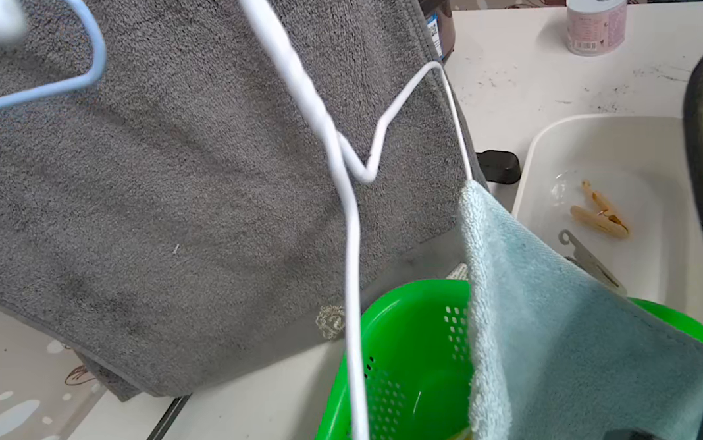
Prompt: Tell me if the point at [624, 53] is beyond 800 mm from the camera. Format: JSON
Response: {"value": false}

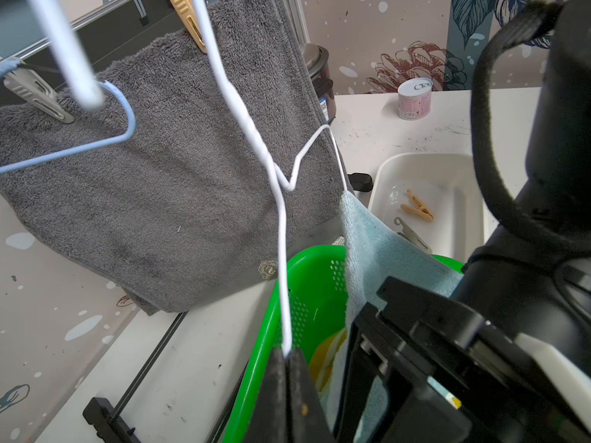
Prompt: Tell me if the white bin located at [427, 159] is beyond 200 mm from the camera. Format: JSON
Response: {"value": true}

